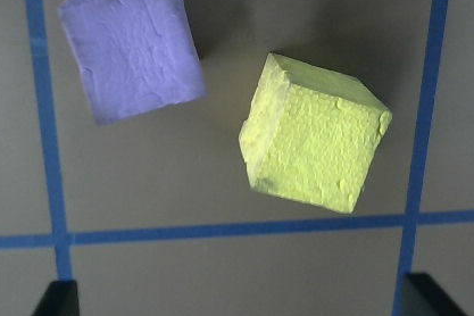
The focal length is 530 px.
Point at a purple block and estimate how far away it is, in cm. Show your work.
Location: (126, 23)
Endpoints: (77, 60), (189, 29)
Apparent size = sqrt((189 - 77)^2 + (60 - 29)^2) = 116 px
True size ≈ 5.5 cm
Distance = focal length * true size / apparent size = 530 * 5.5 / 116 = 25.1 cm
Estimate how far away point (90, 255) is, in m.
0.359
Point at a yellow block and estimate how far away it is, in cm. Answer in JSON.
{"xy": [313, 131], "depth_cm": 26.7}
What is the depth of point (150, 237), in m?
0.357
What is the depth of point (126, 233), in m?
0.354
